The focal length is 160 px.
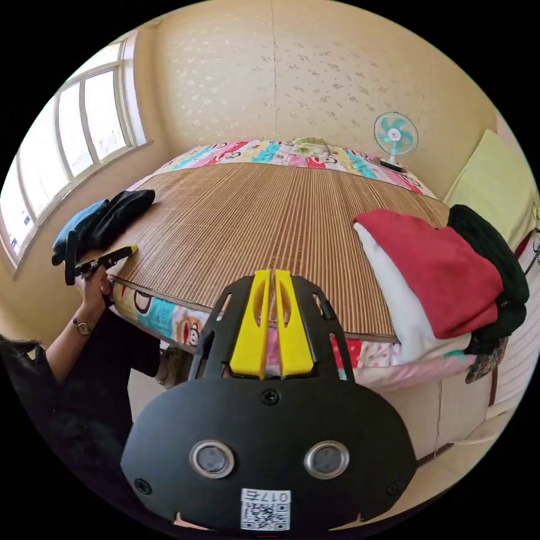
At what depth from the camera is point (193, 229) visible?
392 mm

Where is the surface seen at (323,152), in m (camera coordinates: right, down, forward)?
(0.372, -0.845, 0.838)

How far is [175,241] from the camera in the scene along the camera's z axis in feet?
1.209

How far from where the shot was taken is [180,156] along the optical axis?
3.613ft

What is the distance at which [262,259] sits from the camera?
1.049ft

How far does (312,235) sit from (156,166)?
6.494 feet

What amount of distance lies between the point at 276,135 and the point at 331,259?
1.460m

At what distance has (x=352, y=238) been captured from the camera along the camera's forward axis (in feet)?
1.162

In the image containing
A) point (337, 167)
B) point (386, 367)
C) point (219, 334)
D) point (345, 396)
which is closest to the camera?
point (345, 396)

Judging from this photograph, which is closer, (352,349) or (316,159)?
(352,349)

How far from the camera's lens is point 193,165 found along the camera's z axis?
80.9 cm

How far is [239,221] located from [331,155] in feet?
3.203

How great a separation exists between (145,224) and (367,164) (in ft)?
4.316

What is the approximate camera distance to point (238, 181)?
57.0cm

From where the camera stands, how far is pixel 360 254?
32.4 cm

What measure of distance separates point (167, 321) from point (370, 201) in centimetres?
71.4

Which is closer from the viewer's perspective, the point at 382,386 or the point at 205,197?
the point at 382,386

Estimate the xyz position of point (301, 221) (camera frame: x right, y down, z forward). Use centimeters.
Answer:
(8.6, -14.4, 39.5)

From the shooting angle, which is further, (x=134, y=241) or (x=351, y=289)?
(x=134, y=241)

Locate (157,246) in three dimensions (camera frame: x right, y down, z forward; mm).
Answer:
(-304, -81, 362)

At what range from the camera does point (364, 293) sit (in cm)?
26.5

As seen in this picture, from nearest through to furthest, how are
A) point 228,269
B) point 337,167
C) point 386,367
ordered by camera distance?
point 386,367, point 228,269, point 337,167

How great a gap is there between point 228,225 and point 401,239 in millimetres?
405
